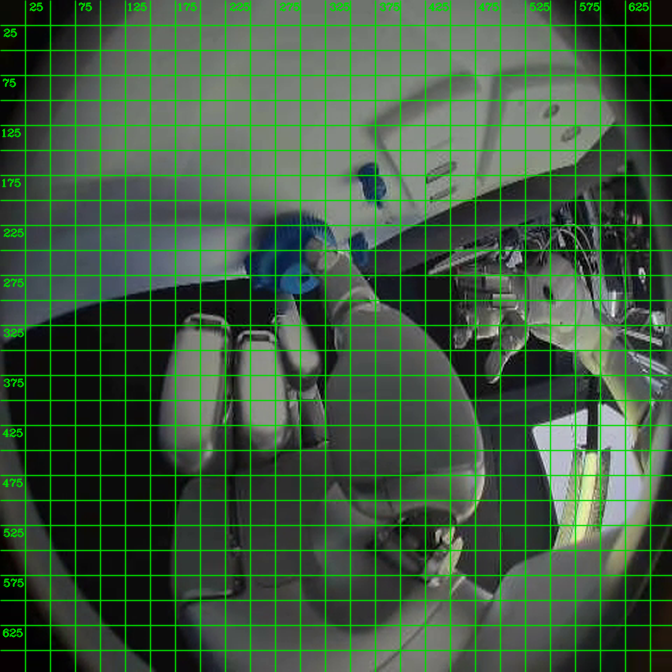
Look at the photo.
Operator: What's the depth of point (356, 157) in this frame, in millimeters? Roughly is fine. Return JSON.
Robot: {"value_mm": 82}
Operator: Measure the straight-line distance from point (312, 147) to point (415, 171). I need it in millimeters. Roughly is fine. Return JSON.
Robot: {"value_mm": 66}
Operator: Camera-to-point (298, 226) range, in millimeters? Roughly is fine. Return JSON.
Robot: {"value_mm": 117}
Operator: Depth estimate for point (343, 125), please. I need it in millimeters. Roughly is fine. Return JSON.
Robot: {"value_mm": 61}
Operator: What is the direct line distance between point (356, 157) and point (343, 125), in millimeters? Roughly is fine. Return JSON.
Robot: {"value_mm": 24}
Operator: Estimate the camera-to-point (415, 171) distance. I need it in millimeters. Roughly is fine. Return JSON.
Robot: {"value_mm": 93}
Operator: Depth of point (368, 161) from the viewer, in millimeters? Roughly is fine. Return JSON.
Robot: {"value_mm": 88}
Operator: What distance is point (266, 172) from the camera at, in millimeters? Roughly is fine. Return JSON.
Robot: {"value_mm": 73}
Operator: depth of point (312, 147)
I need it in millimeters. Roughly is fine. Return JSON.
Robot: {"value_mm": 69}
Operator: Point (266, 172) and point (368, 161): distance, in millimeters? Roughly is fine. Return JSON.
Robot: {"value_mm": 57}
